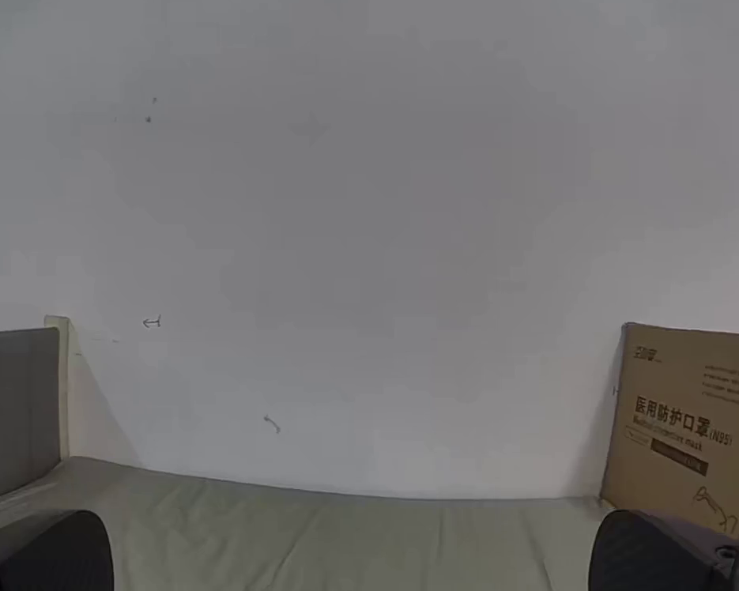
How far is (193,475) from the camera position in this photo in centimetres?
105.2

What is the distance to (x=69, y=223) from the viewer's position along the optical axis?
1.05 m

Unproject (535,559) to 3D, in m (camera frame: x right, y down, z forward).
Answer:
(0.336, 0.522, 0.758)

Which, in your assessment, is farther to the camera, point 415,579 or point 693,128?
point 693,128

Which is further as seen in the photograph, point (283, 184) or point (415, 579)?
point (283, 184)

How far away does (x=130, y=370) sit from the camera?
1.05 m

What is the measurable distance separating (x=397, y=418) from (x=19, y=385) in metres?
0.92

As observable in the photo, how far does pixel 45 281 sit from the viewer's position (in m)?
1.04

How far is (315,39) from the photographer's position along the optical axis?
1.09 m

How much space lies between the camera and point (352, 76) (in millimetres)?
1089

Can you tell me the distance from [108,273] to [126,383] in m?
0.29

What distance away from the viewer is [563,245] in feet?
3.64

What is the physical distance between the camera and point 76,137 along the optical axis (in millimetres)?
1050

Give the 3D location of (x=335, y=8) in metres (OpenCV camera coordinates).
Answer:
(-0.087, -0.801, 1.089)

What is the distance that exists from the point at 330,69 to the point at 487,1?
51.5 cm

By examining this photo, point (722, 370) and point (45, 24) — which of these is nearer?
point (722, 370)

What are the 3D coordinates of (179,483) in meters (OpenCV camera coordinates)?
(-0.465, 0.464, 0.979)

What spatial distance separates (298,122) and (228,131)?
181mm

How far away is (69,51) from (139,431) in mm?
1162

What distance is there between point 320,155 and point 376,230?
9.29 inches

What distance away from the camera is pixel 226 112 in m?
1.07
